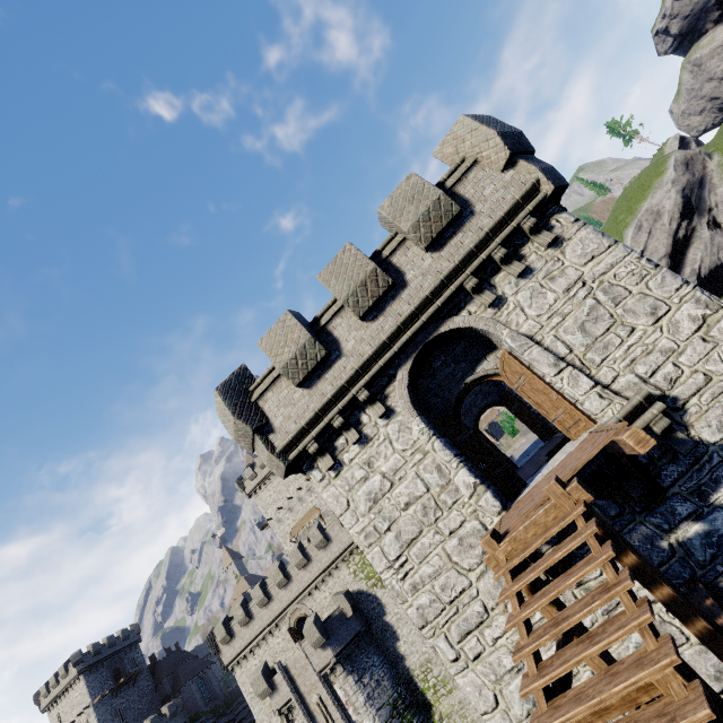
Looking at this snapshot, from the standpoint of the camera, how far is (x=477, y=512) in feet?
27.4

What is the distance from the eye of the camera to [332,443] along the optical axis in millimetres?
10008

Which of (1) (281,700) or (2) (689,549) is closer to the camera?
(2) (689,549)

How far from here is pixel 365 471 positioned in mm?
9508

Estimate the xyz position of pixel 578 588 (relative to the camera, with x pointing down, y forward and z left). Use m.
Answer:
(4.62, 7.38, -4.44)

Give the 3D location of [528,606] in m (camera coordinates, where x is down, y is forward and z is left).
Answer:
(3.26, 4.82, -2.22)

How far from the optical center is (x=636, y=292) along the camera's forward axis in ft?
26.6

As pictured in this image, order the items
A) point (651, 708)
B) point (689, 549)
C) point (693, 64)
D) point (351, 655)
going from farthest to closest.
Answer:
point (693, 64), point (351, 655), point (689, 549), point (651, 708)

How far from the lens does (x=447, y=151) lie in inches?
401

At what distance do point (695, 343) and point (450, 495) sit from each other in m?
6.10

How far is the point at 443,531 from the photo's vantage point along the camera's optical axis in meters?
8.52

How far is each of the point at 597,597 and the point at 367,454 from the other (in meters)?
6.02

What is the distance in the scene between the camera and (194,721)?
191ft

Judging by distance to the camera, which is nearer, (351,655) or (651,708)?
(651,708)

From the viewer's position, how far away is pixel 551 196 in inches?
353

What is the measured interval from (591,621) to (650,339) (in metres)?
5.93

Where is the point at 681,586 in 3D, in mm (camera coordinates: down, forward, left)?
(4250, 6816, -6039)

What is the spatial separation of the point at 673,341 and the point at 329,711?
38.4m

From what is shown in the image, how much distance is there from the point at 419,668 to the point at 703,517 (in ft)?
112

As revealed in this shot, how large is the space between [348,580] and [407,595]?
102ft

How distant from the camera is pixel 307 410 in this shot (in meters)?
9.95

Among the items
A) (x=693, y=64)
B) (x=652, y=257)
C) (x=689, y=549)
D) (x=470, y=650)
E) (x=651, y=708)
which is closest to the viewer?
(x=651, y=708)

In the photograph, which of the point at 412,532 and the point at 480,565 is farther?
the point at 412,532
